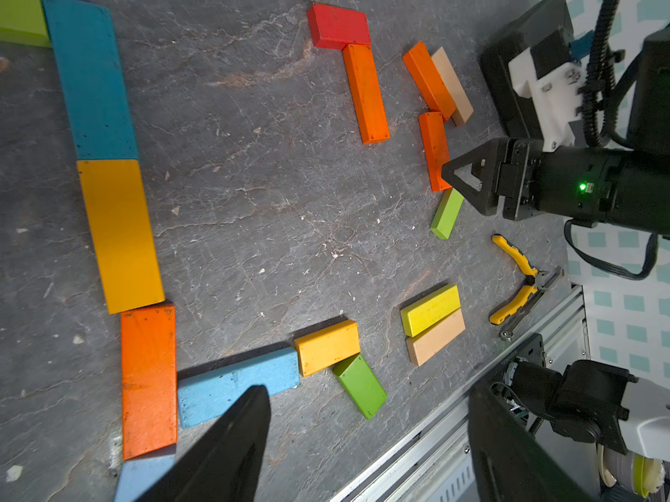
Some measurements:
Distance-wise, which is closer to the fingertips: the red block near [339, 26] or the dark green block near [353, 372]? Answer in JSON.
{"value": "dark green block"}

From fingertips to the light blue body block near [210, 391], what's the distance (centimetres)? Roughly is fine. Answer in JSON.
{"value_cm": 17}

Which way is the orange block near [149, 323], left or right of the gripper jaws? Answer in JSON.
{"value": "left"}

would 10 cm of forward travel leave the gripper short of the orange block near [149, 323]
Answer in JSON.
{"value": false}

